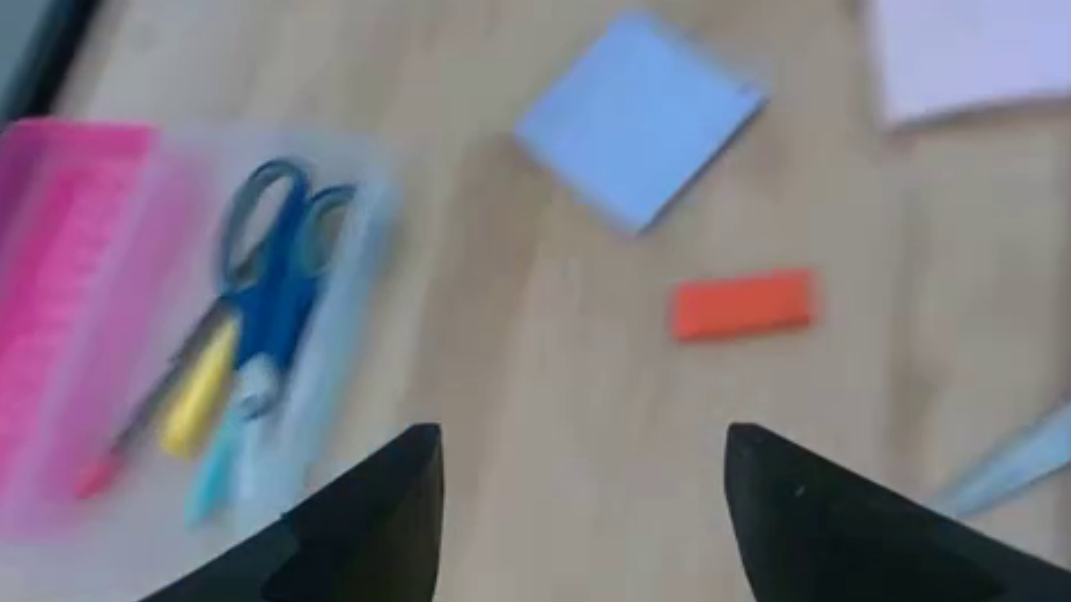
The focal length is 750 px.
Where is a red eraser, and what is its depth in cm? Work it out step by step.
Location: (727, 309)
Endpoints: (672, 314), (813, 296)
Size in the image = sqrt((813 - 672)**2 + (314 - 296)**2) = 142 px
True size ~ 5.0 cm
Depth = focal length * true size / size in the image = 750 * 5.0 / 142 = 26.4 cm
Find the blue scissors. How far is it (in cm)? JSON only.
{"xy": [267, 281], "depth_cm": 32.9}
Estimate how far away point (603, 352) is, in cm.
29.0
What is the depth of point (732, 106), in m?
0.302
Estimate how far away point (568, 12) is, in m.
0.352
